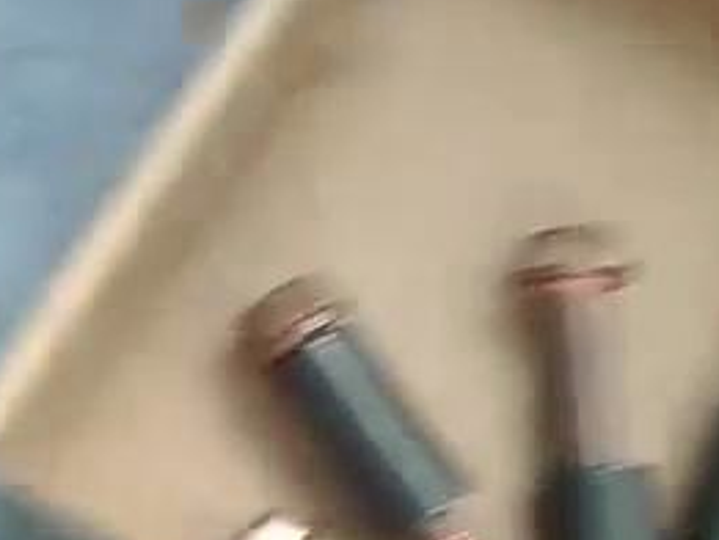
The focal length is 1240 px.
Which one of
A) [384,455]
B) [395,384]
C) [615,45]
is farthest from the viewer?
[615,45]

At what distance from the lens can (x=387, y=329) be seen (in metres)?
0.220

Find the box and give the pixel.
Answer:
(202, 180)

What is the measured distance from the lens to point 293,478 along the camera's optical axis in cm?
20.9

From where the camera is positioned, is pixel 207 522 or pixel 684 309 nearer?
pixel 207 522

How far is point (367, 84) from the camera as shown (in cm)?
23.3

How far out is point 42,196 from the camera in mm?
220

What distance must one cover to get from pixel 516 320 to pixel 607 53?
0.180 feet

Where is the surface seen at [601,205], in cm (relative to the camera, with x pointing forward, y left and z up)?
(23.3, -4.4, 1.1)

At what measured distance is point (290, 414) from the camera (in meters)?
0.212

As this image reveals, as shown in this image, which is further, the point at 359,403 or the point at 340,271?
the point at 340,271

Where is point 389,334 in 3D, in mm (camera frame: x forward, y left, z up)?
(219, -5, -11)

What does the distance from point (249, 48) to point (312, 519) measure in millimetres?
79

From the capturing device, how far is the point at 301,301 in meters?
0.204

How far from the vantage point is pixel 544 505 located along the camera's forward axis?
0.213 meters

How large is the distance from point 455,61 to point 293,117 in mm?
32

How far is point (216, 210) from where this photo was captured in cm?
22.0
